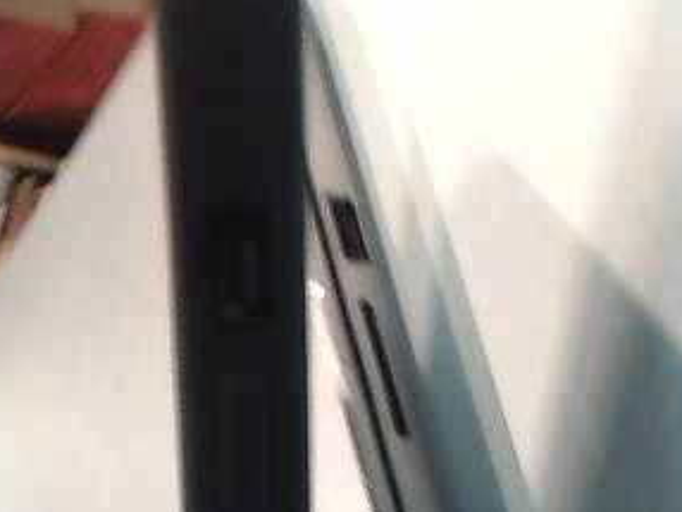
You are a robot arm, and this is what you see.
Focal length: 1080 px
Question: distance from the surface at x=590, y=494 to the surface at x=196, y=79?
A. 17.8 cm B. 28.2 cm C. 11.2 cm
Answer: C.

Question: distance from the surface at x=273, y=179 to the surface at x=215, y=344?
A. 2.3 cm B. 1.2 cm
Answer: B.

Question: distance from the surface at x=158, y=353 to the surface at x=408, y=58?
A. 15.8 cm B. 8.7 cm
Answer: B.

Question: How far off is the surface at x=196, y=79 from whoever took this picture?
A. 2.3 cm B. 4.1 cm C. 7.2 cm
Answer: C.

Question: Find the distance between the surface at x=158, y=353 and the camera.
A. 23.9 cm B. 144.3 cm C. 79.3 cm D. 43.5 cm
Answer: A.

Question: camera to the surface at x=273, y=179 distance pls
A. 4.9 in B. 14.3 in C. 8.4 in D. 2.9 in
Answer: D.

